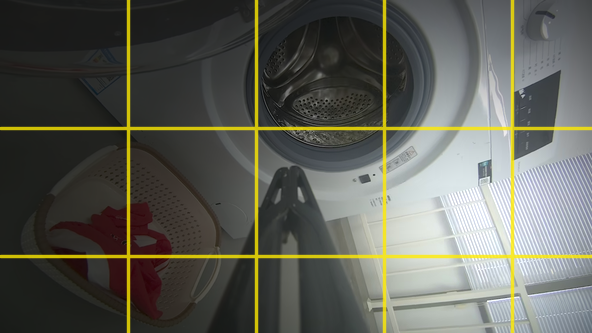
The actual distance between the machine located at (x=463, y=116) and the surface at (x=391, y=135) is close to 0.127 m.
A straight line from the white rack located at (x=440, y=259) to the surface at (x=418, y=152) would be 1.452 m long.
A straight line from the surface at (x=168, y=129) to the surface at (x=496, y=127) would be 0.669 m long.
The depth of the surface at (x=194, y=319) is 0.566 m.
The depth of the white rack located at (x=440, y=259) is 1.518 m.
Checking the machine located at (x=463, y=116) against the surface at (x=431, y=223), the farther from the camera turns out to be the surface at (x=431, y=223).
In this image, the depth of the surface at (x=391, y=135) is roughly 0.468 m.
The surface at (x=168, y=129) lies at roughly 0.504 m from the camera.
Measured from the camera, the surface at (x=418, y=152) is 0.476 m away.
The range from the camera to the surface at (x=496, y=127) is 0.413 m.
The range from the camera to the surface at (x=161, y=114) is 0.483 m.
